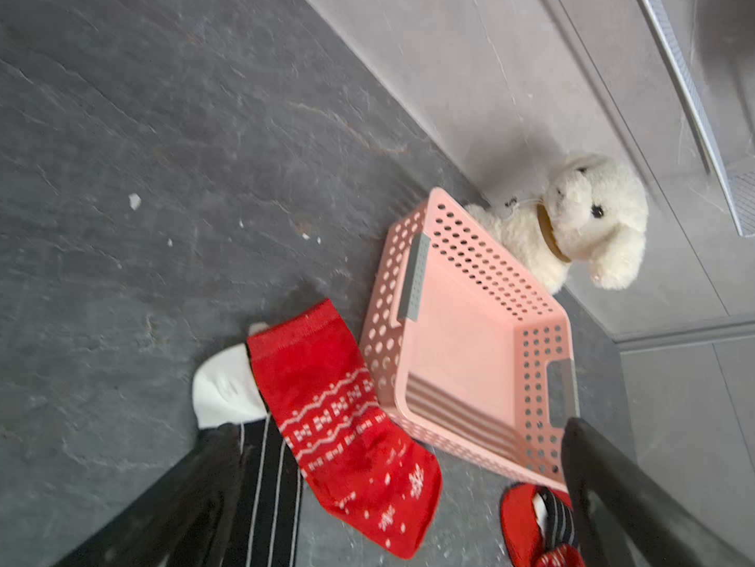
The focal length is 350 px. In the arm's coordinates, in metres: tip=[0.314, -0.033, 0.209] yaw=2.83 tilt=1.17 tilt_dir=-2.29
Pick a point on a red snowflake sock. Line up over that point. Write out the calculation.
Red snowflake sock: at (373, 476)
Where the gripper would land: (185, 460)
Gap right in the picture: about 0.133 m
Gap up in the picture: about -0.009 m
Picture right, in the arm's axes = (cos(yaw), sin(yaw)) = (cos(2.83), sin(2.83)) = (-0.952, 0.307)
Picture up, in the arm's axes = (-sin(yaw), cos(yaw)) = (-0.307, -0.952)
Move = gap right * picture right + gap up * picture up = 0.133 * (-0.952, 0.307) + (-0.009) * (-0.307, -0.952) = (-0.124, 0.049) m
Goal = tip + move = (0.314, -0.033) + (-0.124, 0.049) = (0.190, 0.016) m
Distance to move = sqrt((-0.124)^2 + 0.049^2) = 0.133 m
Lined up before moving (within 0.02 m)? 0.133 >= 0.02, so no
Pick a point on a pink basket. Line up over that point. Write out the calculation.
Pink basket: at (467, 350)
Where the gripper would land: (185, 460)
Gap right in the picture: about 0.289 m
Gap up in the picture: about 0.117 m
Picture right, in the arm's axes = (cos(yaw), sin(yaw)) = (cos(2.83), sin(2.83)) = (-0.952, 0.307)
Picture up, in the arm's axes = (-sin(yaw), cos(yaw)) = (-0.307, -0.952)
Move = gap right * picture right + gap up * picture up = 0.289 * (-0.952, 0.307) + 0.117 * (-0.307, -0.952) = (-0.311, -0.023) m
Goal = tip + move = (0.314, -0.033) + (-0.311, -0.023) = (0.003, -0.056) m
Distance to move = sqrt((-0.311)^2 + (-0.023)^2) = 0.312 m
Lined up before moving (within 0.02 m)? 0.312 >= 0.02, so no
